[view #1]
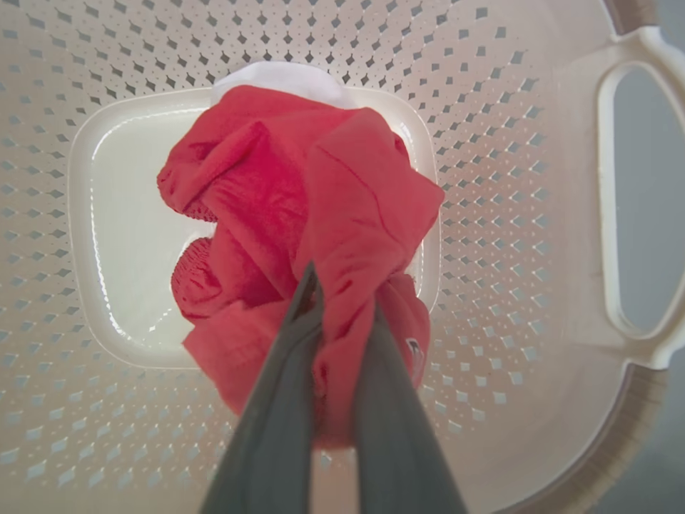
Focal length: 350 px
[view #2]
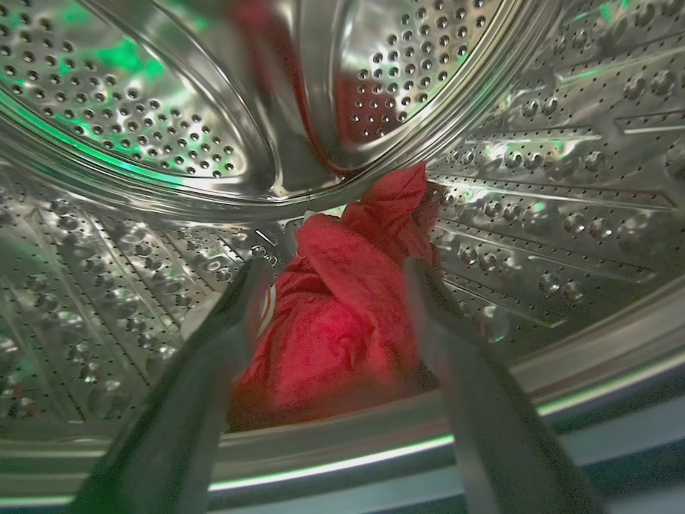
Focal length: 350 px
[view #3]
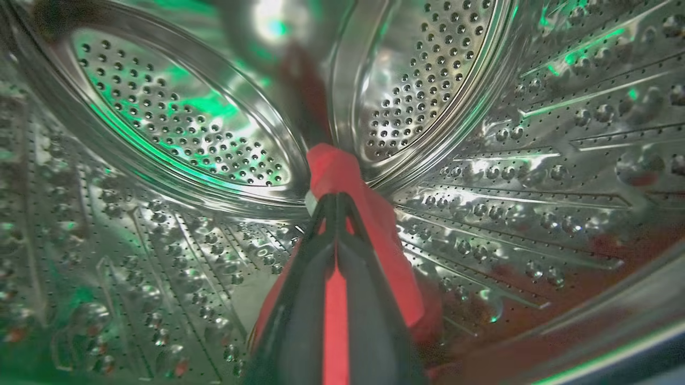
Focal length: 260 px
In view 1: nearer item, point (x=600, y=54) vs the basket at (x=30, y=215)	point (x=600, y=54)
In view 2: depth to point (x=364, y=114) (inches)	14
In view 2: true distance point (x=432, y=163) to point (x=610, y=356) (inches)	11
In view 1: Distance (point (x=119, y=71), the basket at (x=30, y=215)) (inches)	4
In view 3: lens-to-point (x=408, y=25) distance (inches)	11
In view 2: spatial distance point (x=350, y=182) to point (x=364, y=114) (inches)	3
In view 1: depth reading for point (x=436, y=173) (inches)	10
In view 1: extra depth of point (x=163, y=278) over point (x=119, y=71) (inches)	2
